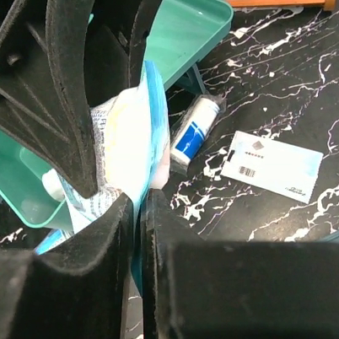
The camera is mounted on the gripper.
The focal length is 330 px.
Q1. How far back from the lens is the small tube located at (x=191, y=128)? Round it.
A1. 40 centimetres

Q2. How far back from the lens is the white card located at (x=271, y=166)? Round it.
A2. 38 centimetres

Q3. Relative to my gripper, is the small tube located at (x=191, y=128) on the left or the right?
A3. Right

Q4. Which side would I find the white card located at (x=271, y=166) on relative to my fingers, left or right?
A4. Right

